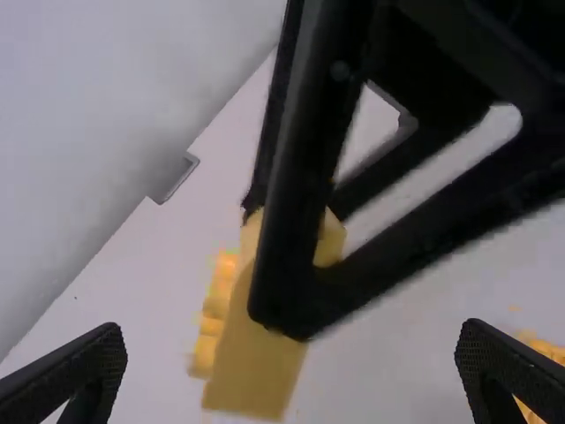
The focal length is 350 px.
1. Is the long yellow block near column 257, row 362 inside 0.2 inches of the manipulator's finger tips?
No.
